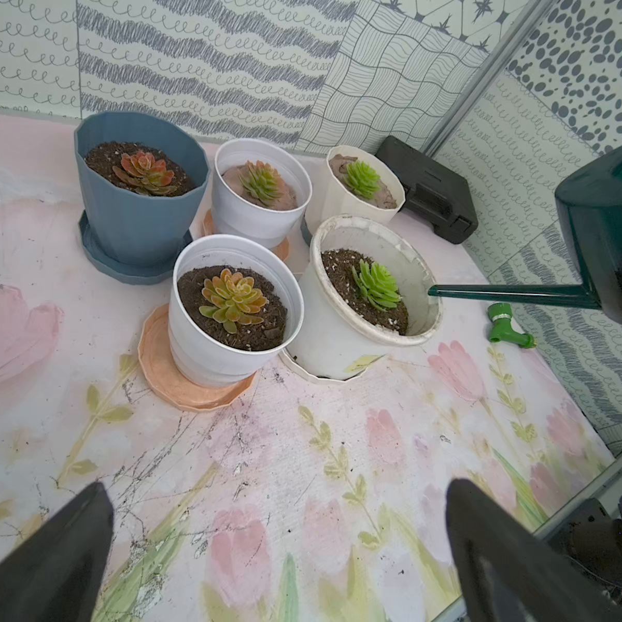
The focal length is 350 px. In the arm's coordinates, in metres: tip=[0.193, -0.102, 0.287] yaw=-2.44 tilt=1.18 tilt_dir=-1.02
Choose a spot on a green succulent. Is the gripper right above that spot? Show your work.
Green succulent: at (377, 283)
Going straight down, the gripper lands at: (166, 572)
Gap right in the picture ≈ 0.173 m
Gap up in the picture ≈ 0.249 m
Picture right, in the arm's axes = (cos(yaw), sin(yaw)) = (cos(-2.44), sin(-2.44)) = (-0.764, -0.645)
Picture up, in the arm's axes = (-sin(yaw), cos(yaw)) = (0.645, -0.764)
Move = gap right · picture right + gap up · picture up = 0.173 · (-0.764, -0.645) + 0.249 · (0.645, -0.764) = (0.028, -0.302) m
New position = tip + move = (0.193, -0.102) + (0.028, -0.302) = (0.221, -0.404) m
Distance to move = √(0.028² + (-0.302)²) = 0.303 m
Lined up (within 0.02 m)? 0.303 ≥ 0.02, so no
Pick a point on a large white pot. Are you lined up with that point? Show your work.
Large white pot: at (339, 344)
Going straight down, the gripper lands at: (166, 572)
Gap right in the picture ≈ 0.134 m
Gap up in the picture ≈ 0.185 m
Picture right, in the arm's axes = (cos(yaw), sin(yaw)) = (cos(-2.44), sin(-2.44)) = (-0.764, -0.645)
Picture up, in the arm's axes = (-sin(yaw), cos(yaw)) = (0.645, -0.764)
Move = gap right · picture right + gap up · picture up = 0.134 · (-0.764, -0.645) + 0.185 · (0.645, -0.764) = (0.017, -0.228) m
New position = tip + move = (0.193, -0.102) + (0.017, -0.228) = (0.210, -0.330) m
Distance to move = √(0.017² + (-0.228)²) = 0.229 m
Lined up (within 0.02 m)? 0.229 ≥ 0.02, so no
